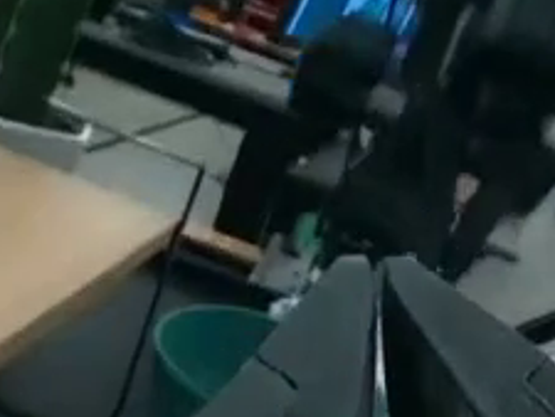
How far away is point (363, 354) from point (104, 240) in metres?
0.316

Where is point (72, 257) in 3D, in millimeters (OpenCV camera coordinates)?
(-87, 21, 347)

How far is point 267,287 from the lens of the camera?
2.585 feet

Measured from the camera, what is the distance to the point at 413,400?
8.6 centimetres

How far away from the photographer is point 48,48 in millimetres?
569

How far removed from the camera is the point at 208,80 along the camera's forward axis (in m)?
1.189

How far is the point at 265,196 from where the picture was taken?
119.3 cm

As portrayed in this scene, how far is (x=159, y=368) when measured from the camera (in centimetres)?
46.1

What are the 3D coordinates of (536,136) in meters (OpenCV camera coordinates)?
(0.118, -0.033, 0.358)

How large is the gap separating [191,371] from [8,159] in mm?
187

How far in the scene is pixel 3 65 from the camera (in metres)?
0.568

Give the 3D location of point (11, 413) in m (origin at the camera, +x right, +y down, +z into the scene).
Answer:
(-0.157, 0.120, 0.488)

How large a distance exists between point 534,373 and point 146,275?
698mm

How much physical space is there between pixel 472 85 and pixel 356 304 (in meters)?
0.295

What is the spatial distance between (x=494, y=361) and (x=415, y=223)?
0.295 metres

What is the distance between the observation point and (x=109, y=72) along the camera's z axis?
1.227 metres

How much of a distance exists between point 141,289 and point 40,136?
0.205 meters

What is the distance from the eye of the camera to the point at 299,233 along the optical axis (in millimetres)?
953
